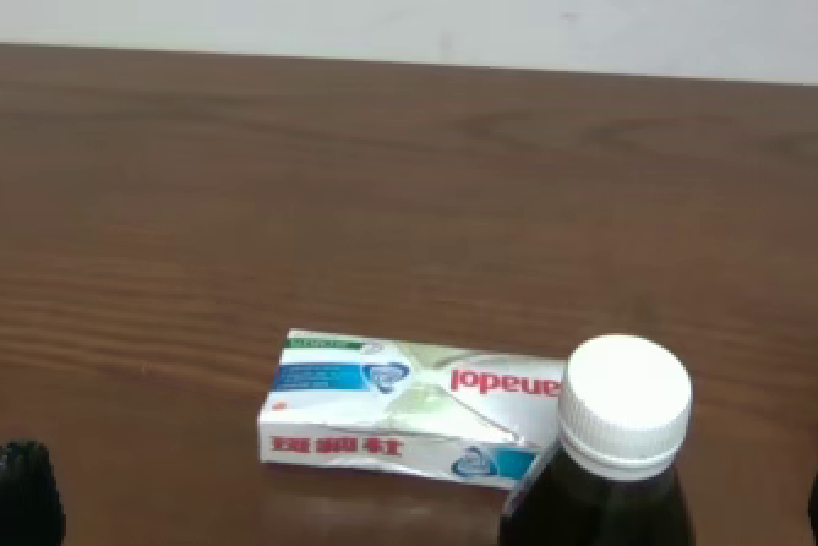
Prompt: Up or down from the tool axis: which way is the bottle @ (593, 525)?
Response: down

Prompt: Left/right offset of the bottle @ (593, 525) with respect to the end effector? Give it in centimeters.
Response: right: 4 cm

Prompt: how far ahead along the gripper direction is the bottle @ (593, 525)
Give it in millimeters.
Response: about 67 mm

